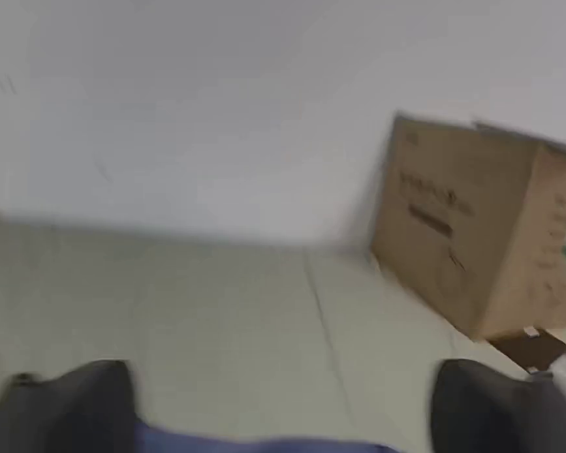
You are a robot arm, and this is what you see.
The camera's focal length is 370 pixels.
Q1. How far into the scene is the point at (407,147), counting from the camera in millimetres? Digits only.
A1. 1166

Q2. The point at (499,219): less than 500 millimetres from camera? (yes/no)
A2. no

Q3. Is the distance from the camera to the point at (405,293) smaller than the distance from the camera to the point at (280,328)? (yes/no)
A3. no

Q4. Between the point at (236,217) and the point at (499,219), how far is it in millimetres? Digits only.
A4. 772

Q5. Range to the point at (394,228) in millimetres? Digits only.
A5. 1214

